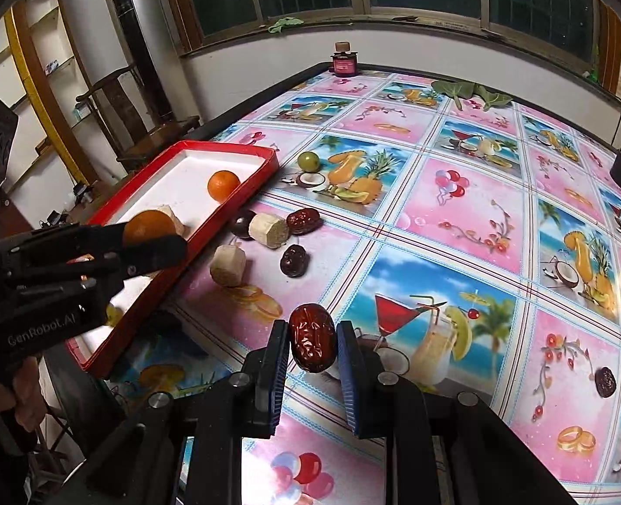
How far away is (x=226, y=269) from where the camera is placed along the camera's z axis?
0.656 feet

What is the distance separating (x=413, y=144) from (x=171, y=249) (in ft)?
1.001

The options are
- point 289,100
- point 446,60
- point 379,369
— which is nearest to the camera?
point 379,369

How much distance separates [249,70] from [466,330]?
1.858 meters

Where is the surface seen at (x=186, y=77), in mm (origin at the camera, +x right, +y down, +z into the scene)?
(-951, -1354, 1585)

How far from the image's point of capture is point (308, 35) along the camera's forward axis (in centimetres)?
111.1

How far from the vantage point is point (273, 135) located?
1.236ft

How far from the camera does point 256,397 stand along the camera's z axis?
69mm

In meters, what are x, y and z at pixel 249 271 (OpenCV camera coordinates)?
(-0.052, 0.016, 0.224)

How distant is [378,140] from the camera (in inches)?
12.77

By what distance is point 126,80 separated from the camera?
1.160m

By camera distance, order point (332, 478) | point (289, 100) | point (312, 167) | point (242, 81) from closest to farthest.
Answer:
point (332, 478) < point (312, 167) < point (289, 100) < point (242, 81)

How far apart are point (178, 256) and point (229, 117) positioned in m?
0.431

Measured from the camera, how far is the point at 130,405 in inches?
6.10

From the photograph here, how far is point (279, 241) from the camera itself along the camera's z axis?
23.2cm

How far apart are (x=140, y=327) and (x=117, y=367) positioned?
47mm

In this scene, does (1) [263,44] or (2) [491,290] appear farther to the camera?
(1) [263,44]

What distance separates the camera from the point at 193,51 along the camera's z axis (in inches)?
56.24

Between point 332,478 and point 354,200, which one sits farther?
point 354,200

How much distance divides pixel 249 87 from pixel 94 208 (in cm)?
124.1

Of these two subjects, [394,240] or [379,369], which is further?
[394,240]

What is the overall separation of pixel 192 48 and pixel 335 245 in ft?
7.106

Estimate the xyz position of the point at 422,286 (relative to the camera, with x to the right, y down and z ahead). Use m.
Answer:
(0.085, 0.025, 0.190)
